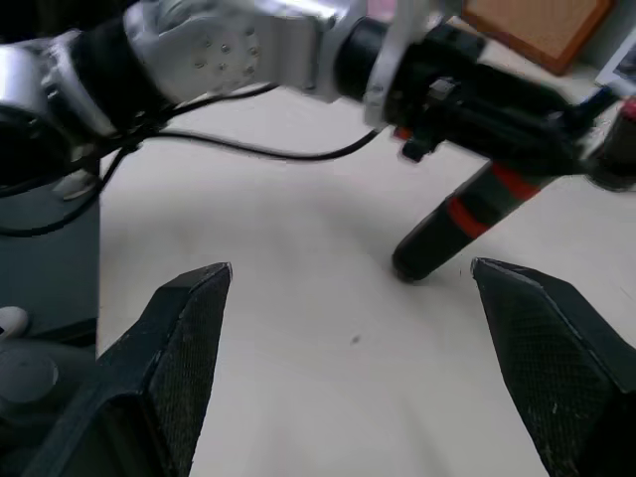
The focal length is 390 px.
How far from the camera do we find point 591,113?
0.177 metres

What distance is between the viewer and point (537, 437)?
0.243ft

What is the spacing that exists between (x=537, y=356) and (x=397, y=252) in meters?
0.233

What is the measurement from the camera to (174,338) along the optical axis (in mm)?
66

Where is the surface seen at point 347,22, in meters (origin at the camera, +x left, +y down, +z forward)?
(-0.018, -0.114, 0.205)

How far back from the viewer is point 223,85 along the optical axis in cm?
23.6

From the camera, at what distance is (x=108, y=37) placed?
0.717 feet

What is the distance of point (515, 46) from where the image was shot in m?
0.738

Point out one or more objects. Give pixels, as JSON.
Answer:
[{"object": "red band", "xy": [465, 218]}]

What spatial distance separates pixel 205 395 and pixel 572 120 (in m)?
0.197

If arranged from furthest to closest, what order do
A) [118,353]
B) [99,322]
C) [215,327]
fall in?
[99,322], [215,327], [118,353]

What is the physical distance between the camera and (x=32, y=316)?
1.054 metres

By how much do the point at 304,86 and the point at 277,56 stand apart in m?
0.023

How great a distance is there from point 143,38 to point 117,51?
0.062 ft

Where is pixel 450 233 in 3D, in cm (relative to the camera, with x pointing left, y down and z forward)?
(-9.1, -0.4, 26.2)

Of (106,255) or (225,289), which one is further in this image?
(106,255)

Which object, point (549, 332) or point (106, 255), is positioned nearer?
point (549, 332)

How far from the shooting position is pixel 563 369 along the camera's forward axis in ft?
0.218
